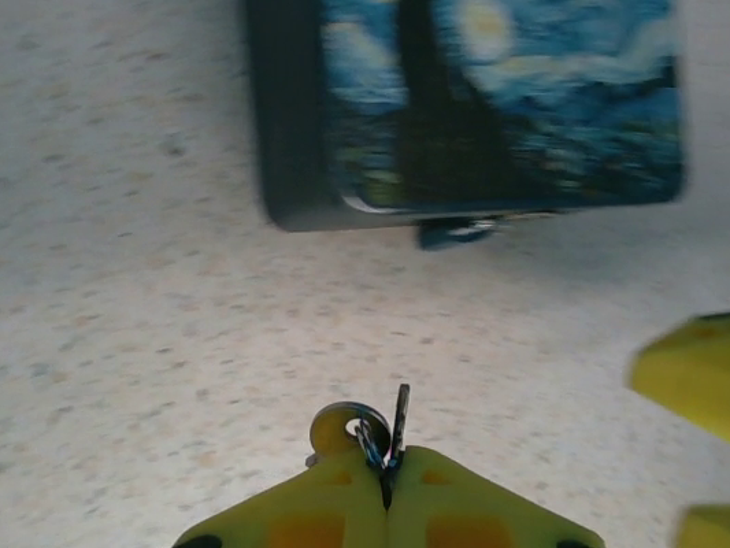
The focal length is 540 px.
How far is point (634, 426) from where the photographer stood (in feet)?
1.05

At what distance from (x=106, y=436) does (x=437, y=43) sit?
17.3cm

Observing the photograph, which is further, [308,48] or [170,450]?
[170,450]

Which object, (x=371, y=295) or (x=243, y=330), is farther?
(x=371, y=295)

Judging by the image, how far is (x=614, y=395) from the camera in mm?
312

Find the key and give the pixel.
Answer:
[396, 429]

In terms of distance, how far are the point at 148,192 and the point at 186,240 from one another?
2.2 centimetres

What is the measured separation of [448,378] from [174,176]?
15.2 centimetres

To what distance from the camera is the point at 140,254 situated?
19.4cm

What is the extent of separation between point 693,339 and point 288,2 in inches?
7.19

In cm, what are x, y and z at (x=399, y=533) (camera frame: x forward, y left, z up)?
(6.3, -0.4, -3.1)

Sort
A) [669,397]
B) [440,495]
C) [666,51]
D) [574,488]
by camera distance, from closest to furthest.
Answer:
1. [440,495]
2. [669,397]
3. [666,51]
4. [574,488]

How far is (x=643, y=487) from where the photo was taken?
32.2cm

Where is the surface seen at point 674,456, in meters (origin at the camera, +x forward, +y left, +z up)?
(0.338, -0.203, -0.120)

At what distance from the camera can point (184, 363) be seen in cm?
20.0

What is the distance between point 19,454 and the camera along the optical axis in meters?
0.17

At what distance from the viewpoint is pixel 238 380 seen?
0.21 m

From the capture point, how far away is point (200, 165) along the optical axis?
20.5 cm
